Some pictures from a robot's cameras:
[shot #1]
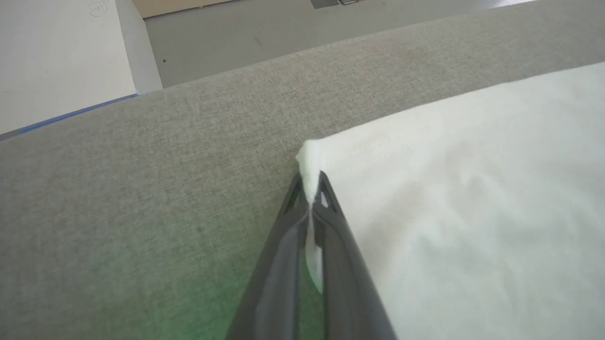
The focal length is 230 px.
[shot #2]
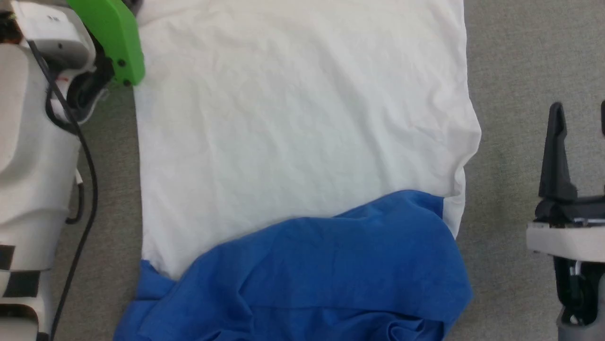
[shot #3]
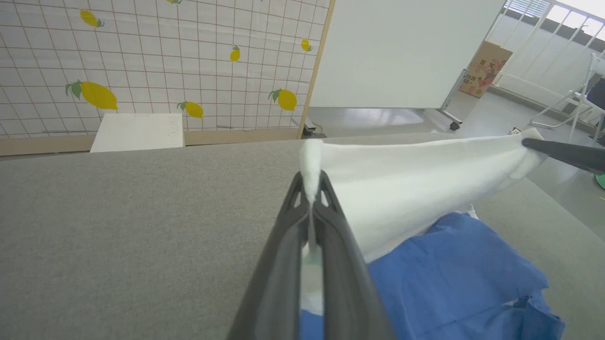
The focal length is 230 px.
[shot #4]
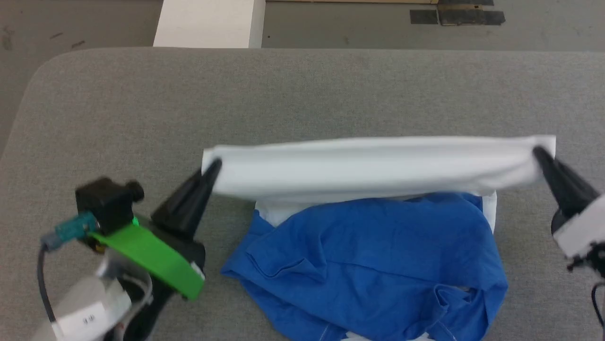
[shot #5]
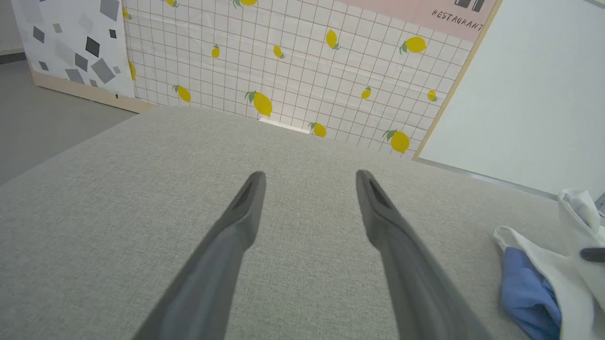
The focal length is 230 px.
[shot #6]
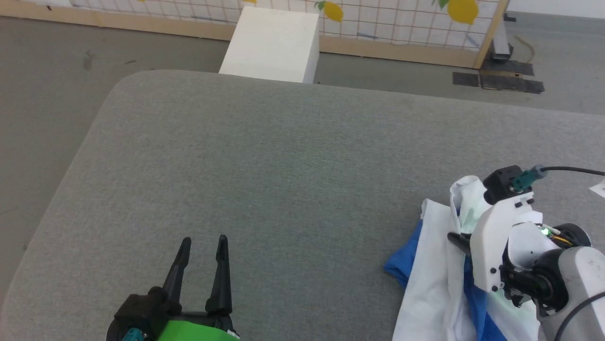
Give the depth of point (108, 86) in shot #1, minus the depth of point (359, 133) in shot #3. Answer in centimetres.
-95.0 cm

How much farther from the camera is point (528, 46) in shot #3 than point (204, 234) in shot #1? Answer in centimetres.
227.0 cm

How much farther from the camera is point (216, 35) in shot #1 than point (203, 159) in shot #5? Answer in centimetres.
21.2 cm

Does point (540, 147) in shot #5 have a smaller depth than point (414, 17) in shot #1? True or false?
false

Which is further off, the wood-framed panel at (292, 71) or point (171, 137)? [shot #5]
the wood-framed panel at (292, 71)

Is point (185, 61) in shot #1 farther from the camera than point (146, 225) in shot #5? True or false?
true

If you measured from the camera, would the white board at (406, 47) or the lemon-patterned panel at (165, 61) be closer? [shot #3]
the lemon-patterned panel

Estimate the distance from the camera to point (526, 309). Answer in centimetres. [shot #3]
23.5 cm

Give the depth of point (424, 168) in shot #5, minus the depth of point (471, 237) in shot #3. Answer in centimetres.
15.6 cm

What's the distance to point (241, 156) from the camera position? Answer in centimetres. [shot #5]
35.3 cm

